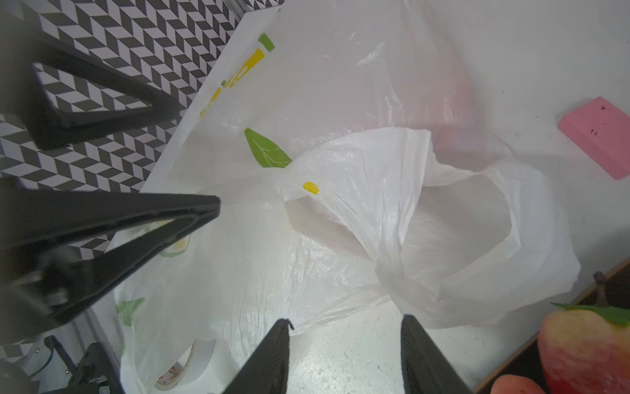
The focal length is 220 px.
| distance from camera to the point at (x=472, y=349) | 168mm |
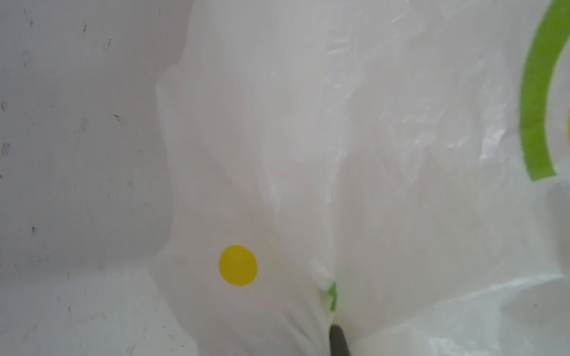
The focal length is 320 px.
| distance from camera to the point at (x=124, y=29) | 197mm |
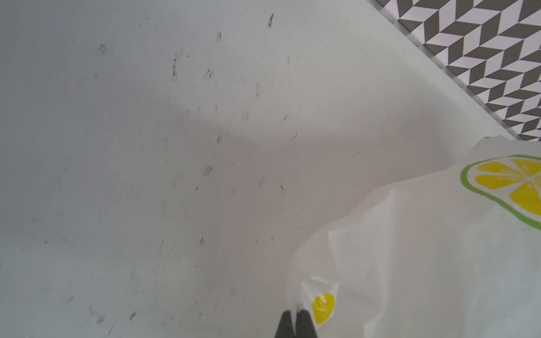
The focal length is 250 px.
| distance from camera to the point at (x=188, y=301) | 159mm |
